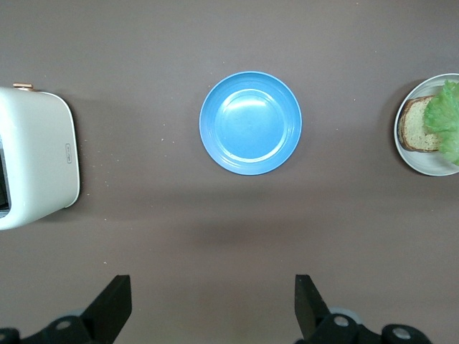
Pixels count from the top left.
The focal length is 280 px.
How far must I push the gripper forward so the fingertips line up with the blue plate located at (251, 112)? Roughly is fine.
40 centimeters
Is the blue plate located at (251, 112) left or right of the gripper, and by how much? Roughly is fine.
right by 5 centimeters
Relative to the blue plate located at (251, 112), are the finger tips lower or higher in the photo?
lower
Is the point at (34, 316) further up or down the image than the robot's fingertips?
down
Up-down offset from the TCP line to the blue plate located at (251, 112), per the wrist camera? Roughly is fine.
up by 15 centimeters
